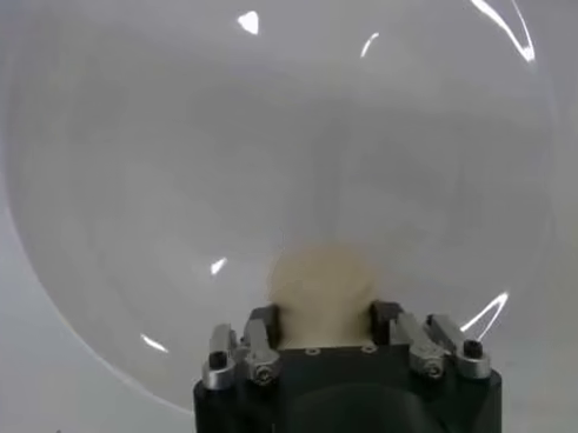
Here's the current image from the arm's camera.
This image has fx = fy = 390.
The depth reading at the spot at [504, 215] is 254 mm.
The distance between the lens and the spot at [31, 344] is 233 mm.
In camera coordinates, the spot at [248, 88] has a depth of 240 mm.
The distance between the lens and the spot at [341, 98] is 245 mm.
